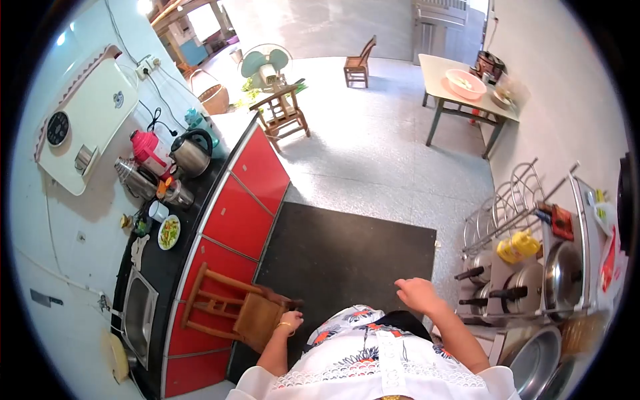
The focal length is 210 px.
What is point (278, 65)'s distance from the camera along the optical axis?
1.166m

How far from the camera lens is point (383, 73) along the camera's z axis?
1.975 meters

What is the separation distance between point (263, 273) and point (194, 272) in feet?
1.890

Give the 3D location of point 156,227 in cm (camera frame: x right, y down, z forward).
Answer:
(-80.4, 11.3, 74.4)

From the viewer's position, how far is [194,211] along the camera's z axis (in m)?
0.767

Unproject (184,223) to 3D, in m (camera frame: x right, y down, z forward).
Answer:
(-0.595, 0.086, 0.738)

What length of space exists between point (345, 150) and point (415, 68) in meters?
1.666

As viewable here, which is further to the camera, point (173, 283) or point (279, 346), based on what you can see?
point (173, 283)

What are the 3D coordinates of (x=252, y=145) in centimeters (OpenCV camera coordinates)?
(-38.2, -31.9, 104.6)

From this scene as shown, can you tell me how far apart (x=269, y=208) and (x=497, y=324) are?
1561 millimetres

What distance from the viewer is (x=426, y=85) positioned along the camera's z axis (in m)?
1.052

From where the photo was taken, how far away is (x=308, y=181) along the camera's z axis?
1.529m

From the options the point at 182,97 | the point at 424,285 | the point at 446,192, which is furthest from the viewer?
the point at 446,192

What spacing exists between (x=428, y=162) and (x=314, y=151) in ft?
3.086

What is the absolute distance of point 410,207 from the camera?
4.355 ft

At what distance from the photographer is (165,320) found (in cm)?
56.0

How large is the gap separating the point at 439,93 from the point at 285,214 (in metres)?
1.358

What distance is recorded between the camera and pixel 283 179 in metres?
1.444

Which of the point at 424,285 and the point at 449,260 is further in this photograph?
the point at 449,260

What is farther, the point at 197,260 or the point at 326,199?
the point at 326,199

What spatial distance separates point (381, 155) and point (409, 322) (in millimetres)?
1359

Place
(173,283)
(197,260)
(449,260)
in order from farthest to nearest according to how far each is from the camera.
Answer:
(449,260)
(197,260)
(173,283)

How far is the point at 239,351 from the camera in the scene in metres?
1.052
